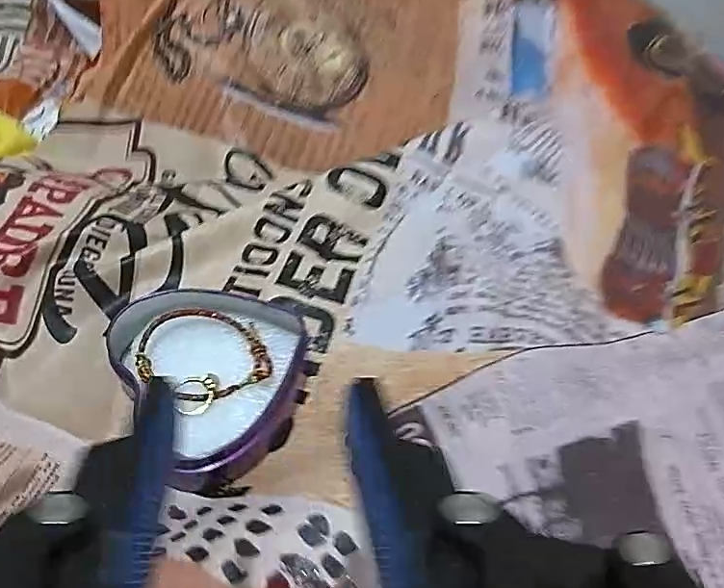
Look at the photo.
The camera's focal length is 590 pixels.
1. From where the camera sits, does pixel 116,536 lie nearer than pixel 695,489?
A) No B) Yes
B
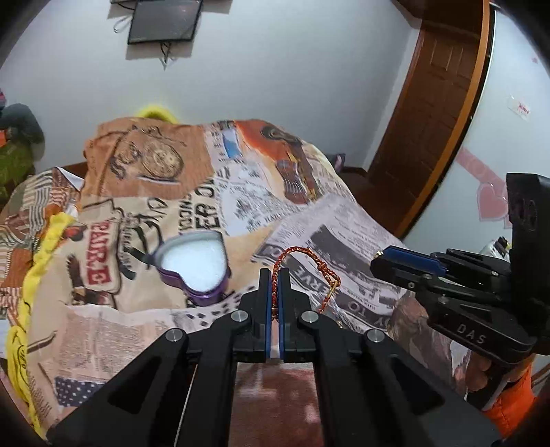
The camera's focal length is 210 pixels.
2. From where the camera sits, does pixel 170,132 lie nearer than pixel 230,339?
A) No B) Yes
A
